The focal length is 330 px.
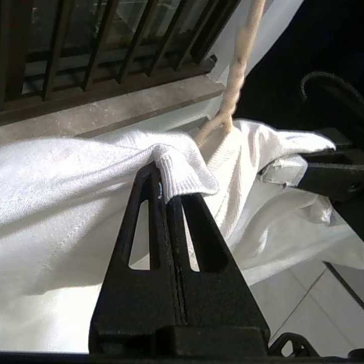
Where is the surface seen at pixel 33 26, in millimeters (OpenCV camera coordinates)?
(-315, -331, 655)

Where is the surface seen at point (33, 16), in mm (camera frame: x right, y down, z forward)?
(-306, -342, 638)

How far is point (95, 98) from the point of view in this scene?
0.960 metres

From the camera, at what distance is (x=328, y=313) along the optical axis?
1.335 meters

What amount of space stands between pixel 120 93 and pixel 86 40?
0.246 metres

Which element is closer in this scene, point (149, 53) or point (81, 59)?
point (81, 59)

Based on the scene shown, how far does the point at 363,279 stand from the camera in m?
1.425

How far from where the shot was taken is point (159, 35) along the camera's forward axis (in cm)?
101.0

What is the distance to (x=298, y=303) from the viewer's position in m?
1.294

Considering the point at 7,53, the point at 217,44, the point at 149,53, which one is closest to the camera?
the point at 7,53

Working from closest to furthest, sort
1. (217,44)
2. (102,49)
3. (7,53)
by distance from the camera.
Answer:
(7,53) → (102,49) → (217,44)

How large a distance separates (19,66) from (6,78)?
43mm

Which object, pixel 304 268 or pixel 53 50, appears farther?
pixel 304 268

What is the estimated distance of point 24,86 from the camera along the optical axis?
2.558 ft

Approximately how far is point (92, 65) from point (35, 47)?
167 mm

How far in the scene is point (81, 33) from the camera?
76.8cm

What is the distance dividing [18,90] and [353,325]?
1444 mm

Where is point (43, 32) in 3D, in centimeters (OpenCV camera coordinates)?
(-30.4, -33.1, 68.6)

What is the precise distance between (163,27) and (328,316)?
119.6 cm

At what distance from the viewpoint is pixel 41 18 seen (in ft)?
2.138

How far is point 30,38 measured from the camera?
672 millimetres

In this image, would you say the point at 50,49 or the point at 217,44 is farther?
the point at 217,44

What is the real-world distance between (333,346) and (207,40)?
118.5 centimetres
